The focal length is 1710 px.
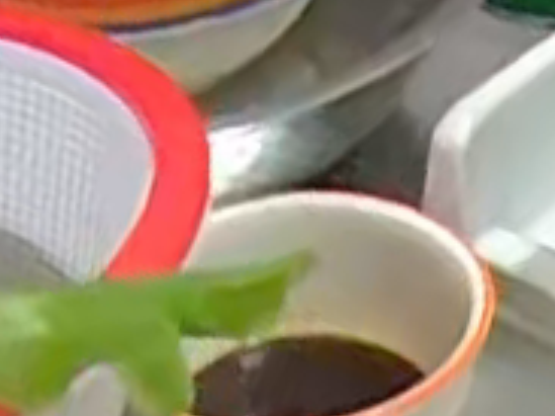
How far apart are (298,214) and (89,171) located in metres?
0.09

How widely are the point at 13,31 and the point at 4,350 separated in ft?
0.66

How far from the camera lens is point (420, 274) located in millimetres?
532

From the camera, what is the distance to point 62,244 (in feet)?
1.55

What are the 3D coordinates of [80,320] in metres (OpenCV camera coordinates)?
(-0.032, 0.018, 0.280)

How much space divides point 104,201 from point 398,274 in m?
0.12

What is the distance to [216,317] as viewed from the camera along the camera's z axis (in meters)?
0.27

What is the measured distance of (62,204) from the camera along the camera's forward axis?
18.47 inches

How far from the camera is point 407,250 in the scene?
531mm

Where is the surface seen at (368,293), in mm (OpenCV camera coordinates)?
(28, 26, 536)

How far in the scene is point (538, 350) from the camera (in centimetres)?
54.6

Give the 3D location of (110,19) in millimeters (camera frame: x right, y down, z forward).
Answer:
(-64, -72, 653)

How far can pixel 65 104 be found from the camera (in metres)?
0.46

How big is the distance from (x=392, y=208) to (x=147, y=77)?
4.80 inches

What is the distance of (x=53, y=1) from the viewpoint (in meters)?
0.66

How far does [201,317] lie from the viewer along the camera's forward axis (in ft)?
0.90
